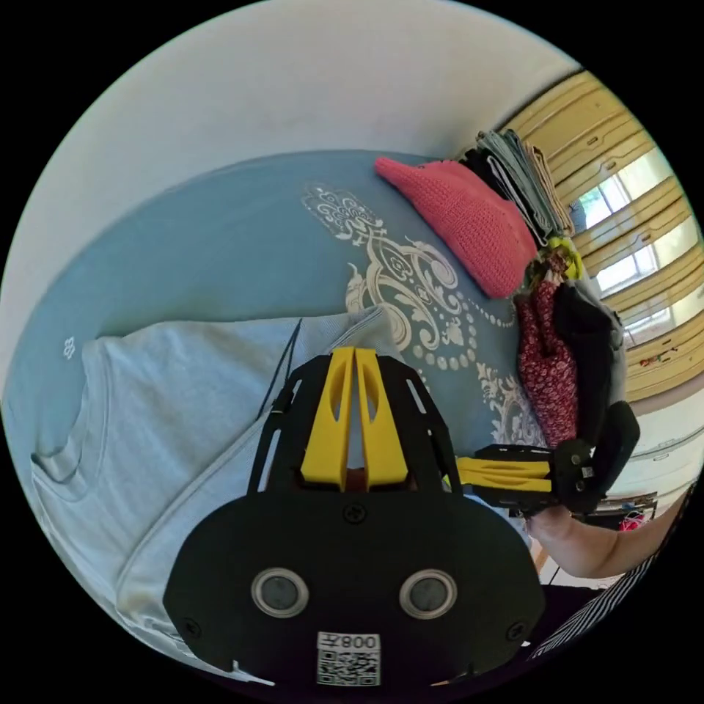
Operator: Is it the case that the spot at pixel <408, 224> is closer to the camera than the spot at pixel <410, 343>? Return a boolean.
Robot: False
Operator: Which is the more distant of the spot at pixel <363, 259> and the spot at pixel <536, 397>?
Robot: The spot at pixel <536, 397>.
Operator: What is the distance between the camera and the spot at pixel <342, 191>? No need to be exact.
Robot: About 11 inches.
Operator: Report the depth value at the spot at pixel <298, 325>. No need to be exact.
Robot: About 8 inches.
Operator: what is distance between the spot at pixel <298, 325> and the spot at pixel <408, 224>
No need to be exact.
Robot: About 11 inches.
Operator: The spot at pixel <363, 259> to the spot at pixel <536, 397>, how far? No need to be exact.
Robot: About 17 inches.
